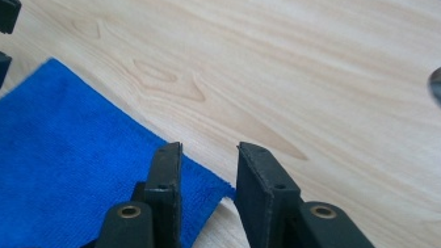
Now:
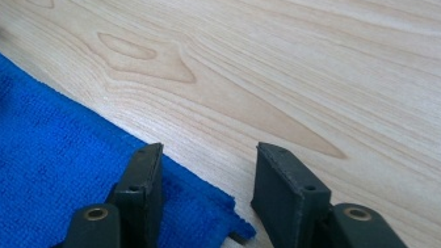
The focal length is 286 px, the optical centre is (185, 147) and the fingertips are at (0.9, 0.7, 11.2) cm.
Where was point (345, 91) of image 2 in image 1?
[311, 113]
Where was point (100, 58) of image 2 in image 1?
[134, 78]
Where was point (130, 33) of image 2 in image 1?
[157, 61]
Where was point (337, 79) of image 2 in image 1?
[306, 105]
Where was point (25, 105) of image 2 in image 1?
[77, 102]
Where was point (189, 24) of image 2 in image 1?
[202, 58]
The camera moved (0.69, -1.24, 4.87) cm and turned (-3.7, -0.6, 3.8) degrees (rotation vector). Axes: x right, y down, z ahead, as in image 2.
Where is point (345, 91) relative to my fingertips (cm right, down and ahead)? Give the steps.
Same point in image 1: (311, 113)
Lens distortion: small
Without the rotation = (311, 113) rotated by (3.7, 0.6, -3.8) degrees = (313, 85)
Shift in x = 313 - 345 = -32 px
Pixels from centre = 313 - 185 = 128 px
Depth = (focal length * move right - pixels from centre * move ahead) / shift = (286 * 0.69 - 128 * 4.87) / (-32) = (197.34 - 623.36) / (-32) = -426.02 / (-32) = 13.3 cm
Right of the camera = (x - centre x) * depth / focal length = (345 - 185) * 13.3 / 286 = 7.4 cm
Down from the camera = (y - centre y) * depth / focal length = (91 - 147) * 13.3 / 286 = -2.6 cm
Offset = (right, down, depth) - fingertips = (7.4, -2.6, 13.3) - (0.9, 0.7, 11.2) = (6.5, -3.3, 2.1) cm
Between the fingers? no
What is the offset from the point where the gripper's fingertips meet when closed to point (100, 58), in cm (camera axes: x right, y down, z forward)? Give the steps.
Same point in image 1: (134, 78)
Lens distortion: small
Without the rotation = (134, 78) rotated by (3.7, 0.6, -3.8) degrees = (131, 62)
Shift in x = 131 - 100 = 31 px
Pixels from centre = 131 - 185 = -54 px
Depth = (focal length * move right - pixels from centre * move ahead) / shift = (286 * 0.69 - (-54) * 4.87) / 31 = (197.34 - (-262.98)) / 31 = 460.32 / 31 = 14.8 cm
Right of the camera = (x - centre x) * depth / focal length = (100 - 185) * 14.8 / 286 = -4.4 cm
Down from the camera = (y - centre y) * depth / focal length = (58 - 147) * 14.8 / 286 = -4.6 cm
Offset = (right, down, depth) - fingertips = (-4.4, -4.6, 14.8) - (0.9, 0.7, 11.2) = (-5.3, -5.3, 3.6) cm
Between the fingers? no
